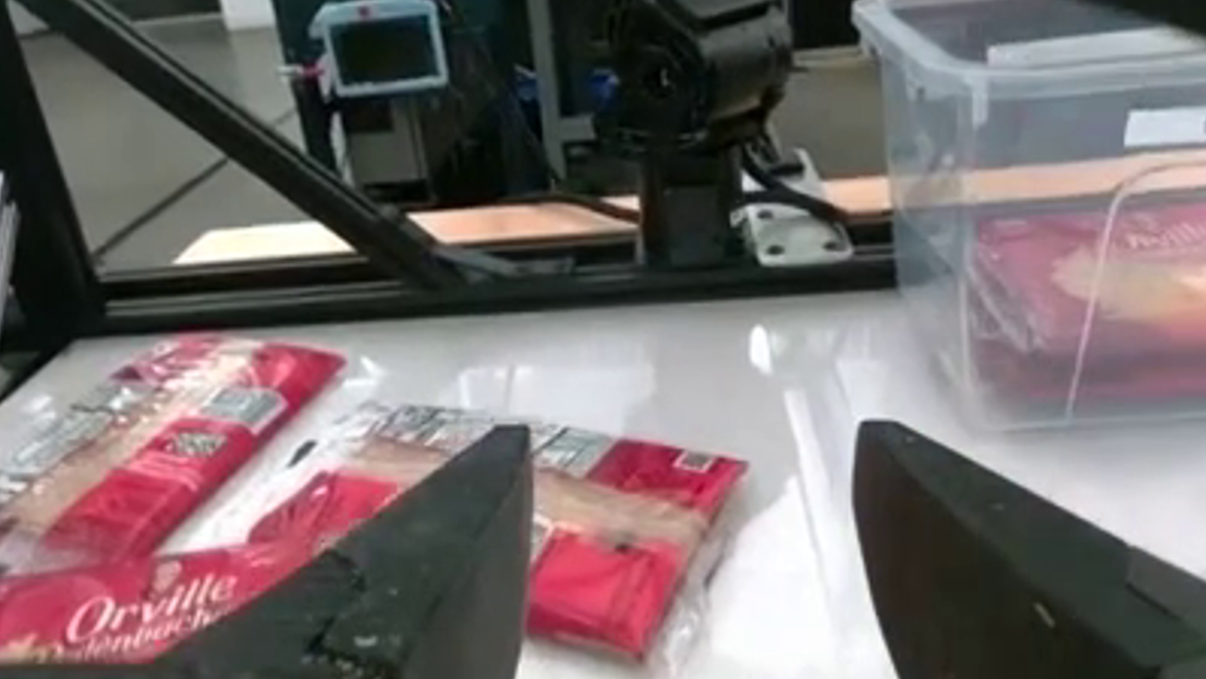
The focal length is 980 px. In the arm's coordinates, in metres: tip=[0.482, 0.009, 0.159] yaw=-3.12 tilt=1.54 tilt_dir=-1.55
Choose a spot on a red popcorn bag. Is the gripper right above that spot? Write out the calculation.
Red popcorn bag: pixel (128, 456)
Where the gripper would land: below the image
Error right in the image: about -0.216 m
Error up in the image: about 0.247 m
Image right, in the arm's axes = (cos(yaw), sin(yaw)) = (cos(-3.12), sin(-3.12)) = (-1.000, -0.022)
Image up, in the arm's axes = (-sin(yaw), cos(yaw)) = (0.022, -1.000)
Move = error right * image right + error up * image up = -0.216 * (-1.000, -0.022) + 0.247 * (0.022, -1.000) = (0.221, -0.242) m
Target = tip + move = (0.482, 0.009) + (0.221, -0.242) = (0.703, -0.233) m
Distance to move = sqrt(0.221^2 + (-0.242)^2) = 0.328 m
Lined up (within 0.02 m)? 0.328 >= 0.02, so no
